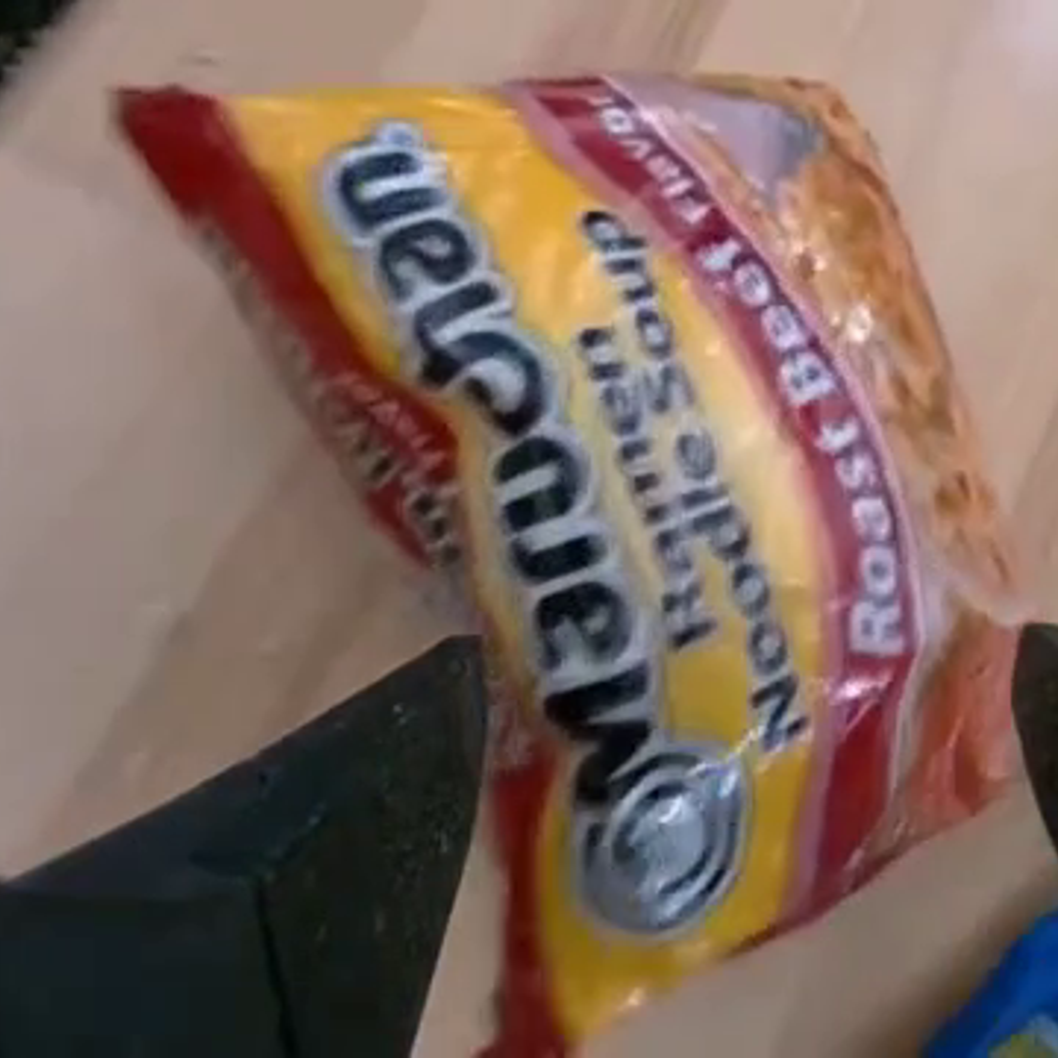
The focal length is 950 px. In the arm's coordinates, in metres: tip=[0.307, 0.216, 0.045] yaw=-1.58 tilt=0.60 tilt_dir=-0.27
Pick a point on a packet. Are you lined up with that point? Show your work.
Packet: at (659, 530)
Going straight down, the gripper lands at: (740, 691)
Gap right in the picture ≈ -0.010 m
Gap up in the picture ≈ 0.018 m
Picture right, in the arm's axes = (cos(yaw), sin(yaw)) = (cos(-1.58), sin(-1.58)) = (-0.009, -1.000)
Picture up, in the arm's axes = (-sin(yaw), cos(yaw)) = (1.000, -0.009)
Move = gap right × picture right + gap up × picture up = -0.010 × (-0.009, -1.000) + 0.018 × (1.000, -0.009) = (0.018, 0.010) m
Target = tip + move = (0.307, 0.216) + (0.018, 0.010) = (0.325, 0.226) m
Length of the move = √(0.018² + 0.010²) = 0.021 m
Lined up (within 0.02 m)? 0.021 ≥ 0.02, so no
